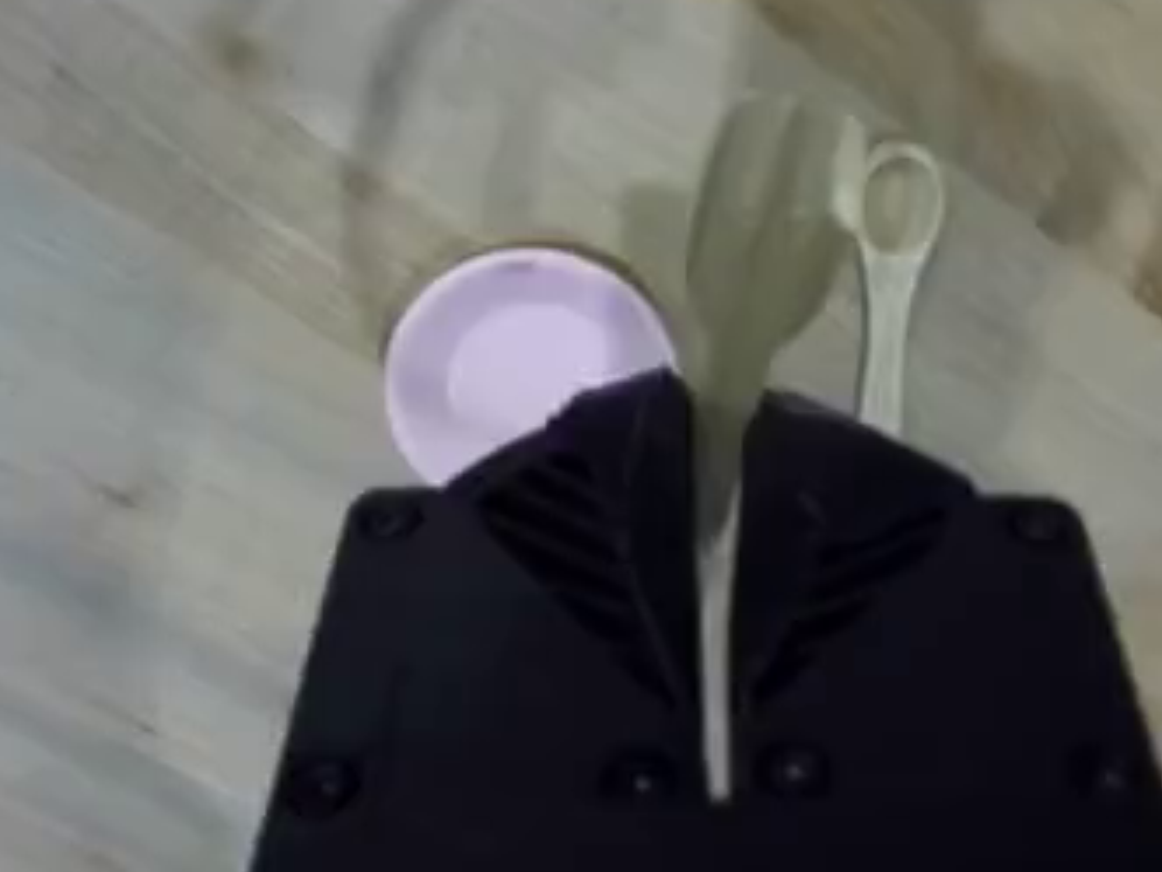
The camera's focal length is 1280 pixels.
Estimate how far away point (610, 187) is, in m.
0.34
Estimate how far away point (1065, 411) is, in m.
0.37
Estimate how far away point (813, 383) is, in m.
0.36
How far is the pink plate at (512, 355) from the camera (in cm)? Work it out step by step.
Actual size ≈ 7.4 cm
Edges: (388, 405), (628, 283)
Size in the image = sqrt((628 - 388)^2 + (405 - 283)^2) = 269 px
Depth = focal length * actual size / size in the image = 1280 * 7.4 / 269 = 35.2 cm
